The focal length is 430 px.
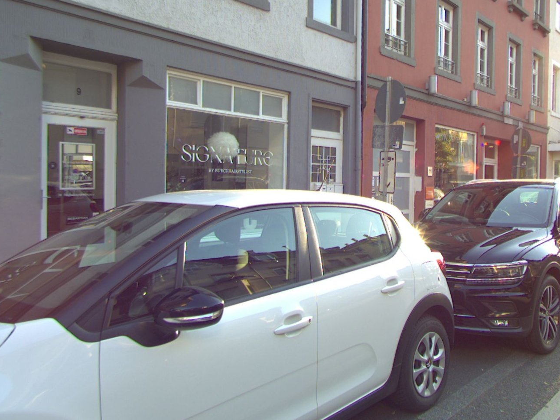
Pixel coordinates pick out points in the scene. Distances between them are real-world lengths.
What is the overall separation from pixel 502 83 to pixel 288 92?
9.28m

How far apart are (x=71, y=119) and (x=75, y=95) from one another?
33 centimetres

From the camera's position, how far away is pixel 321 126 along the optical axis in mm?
9436

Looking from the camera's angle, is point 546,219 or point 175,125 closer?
point 546,219

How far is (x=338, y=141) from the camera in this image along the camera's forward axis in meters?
8.88

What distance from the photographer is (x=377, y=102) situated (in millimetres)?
6103

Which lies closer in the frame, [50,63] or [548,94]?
[50,63]

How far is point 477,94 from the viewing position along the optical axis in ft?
39.1

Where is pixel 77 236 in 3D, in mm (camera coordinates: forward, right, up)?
(2715, -1233, -152)

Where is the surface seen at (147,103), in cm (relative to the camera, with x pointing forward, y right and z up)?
(612, -186, 145)

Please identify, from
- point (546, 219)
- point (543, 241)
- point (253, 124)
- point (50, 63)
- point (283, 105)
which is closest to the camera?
point (543, 241)

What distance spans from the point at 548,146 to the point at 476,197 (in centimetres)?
1337

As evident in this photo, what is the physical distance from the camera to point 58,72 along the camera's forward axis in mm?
5863

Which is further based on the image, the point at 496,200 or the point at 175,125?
the point at 175,125

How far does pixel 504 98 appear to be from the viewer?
13673 mm

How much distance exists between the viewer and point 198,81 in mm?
6670

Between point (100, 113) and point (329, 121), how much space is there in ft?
15.8

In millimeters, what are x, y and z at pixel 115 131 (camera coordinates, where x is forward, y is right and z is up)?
(6352, -2380, 1106)

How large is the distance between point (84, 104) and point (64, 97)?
26 centimetres

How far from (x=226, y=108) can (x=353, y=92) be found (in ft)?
10.3

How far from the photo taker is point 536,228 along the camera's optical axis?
13.6 ft

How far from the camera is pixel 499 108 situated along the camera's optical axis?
1339cm

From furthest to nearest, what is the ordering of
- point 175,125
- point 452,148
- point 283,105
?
1. point 452,148
2. point 175,125
3. point 283,105
